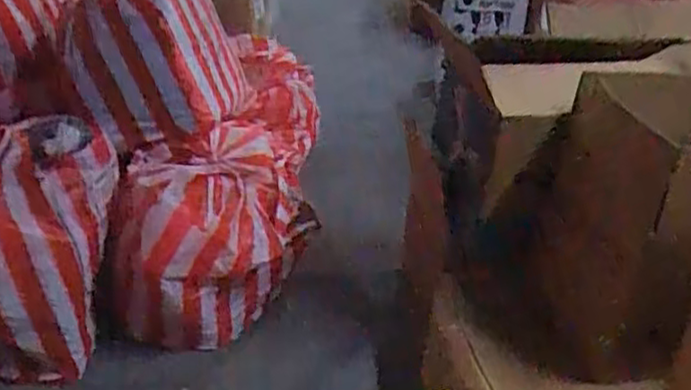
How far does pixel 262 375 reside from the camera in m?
1.481

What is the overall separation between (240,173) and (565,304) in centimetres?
69.6

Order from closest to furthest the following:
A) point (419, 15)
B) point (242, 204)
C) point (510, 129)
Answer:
point (510, 129)
point (242, 204)
point (419, 15)

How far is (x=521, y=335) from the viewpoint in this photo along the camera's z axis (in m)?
1.446

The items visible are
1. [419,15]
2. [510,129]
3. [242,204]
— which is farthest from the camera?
[419,15]

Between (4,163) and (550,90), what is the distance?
958 mm

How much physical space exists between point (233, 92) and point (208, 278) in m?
0.503

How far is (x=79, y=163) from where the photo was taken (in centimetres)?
127.4

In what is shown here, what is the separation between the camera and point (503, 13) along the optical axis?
8.353ft

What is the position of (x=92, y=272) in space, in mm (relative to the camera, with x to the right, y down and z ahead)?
(-454, 140, 1283)

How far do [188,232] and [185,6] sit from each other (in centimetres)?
60.0

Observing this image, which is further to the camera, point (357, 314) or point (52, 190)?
point (357, 314)

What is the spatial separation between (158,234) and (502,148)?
2.111 feet

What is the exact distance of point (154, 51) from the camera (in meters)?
1.396

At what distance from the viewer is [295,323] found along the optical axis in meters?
1.496

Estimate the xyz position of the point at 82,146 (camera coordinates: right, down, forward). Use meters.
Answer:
(-0.466, -0.085, 1.263)

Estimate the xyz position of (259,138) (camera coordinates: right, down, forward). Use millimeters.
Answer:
(-187, -123, 1561)

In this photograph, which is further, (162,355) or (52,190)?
(162,355)

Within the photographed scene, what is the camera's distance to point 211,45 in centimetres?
166.0

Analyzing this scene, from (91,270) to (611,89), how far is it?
0.965 metres

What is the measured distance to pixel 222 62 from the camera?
1636mm

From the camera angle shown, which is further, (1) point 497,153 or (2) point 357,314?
(2) point 357,314

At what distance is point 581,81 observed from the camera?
1165mm
